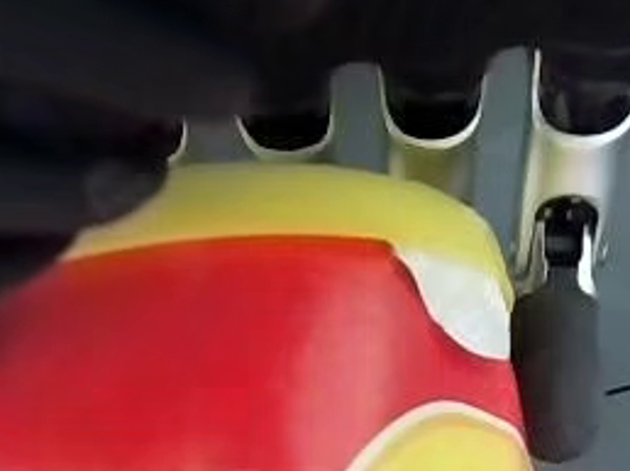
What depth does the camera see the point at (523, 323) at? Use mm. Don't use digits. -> one hundred thirty-one millimetres
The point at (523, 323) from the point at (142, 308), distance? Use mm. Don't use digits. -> seventy-six millimetres
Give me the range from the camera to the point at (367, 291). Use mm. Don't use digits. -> eighty-four millimetres
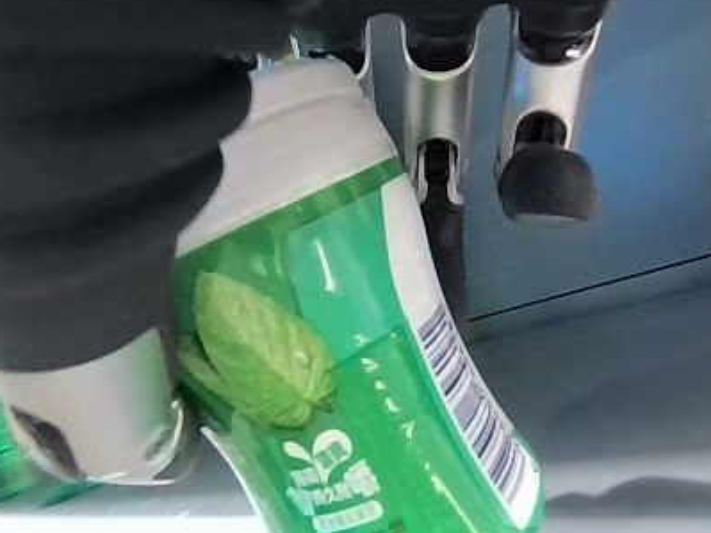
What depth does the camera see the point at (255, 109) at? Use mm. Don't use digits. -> eighty millimetres
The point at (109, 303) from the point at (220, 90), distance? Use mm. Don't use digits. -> thirty millimetres
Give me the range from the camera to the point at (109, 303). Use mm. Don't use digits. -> seventy-one millimetres
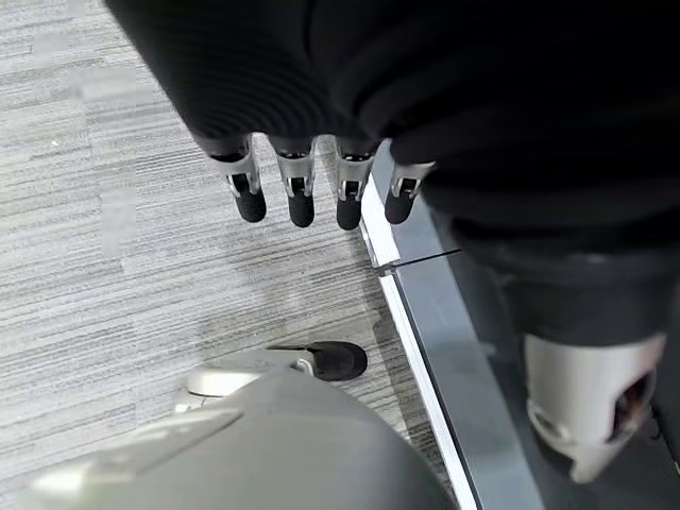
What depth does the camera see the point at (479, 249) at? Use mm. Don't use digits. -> sixty-eight millimetres
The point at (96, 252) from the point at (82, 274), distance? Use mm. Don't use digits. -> forty-five millimetres
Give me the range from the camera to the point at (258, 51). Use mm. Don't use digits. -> sixty-one millimetres
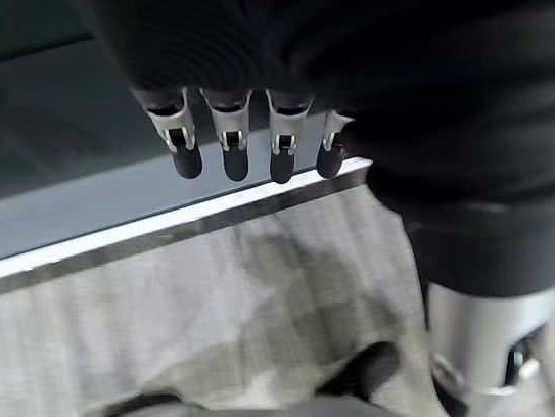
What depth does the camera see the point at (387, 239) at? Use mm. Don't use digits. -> six hundred twenty-three millimetres
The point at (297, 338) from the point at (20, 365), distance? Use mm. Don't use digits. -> four hundred eighty-four millimetres
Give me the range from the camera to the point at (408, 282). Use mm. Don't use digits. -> six hundred two millimetres
